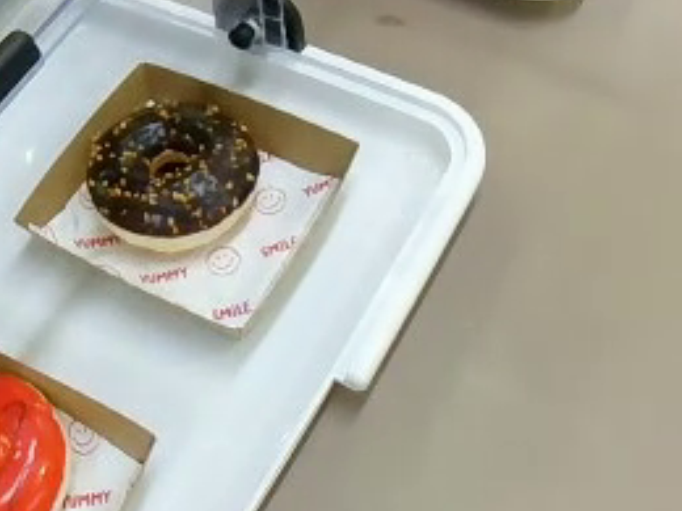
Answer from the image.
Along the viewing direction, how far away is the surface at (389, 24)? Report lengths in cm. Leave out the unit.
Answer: 59.6
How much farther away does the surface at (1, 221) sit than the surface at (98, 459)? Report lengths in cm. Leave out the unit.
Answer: 7.3
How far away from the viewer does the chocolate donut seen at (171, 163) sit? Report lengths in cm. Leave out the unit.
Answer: 49.5
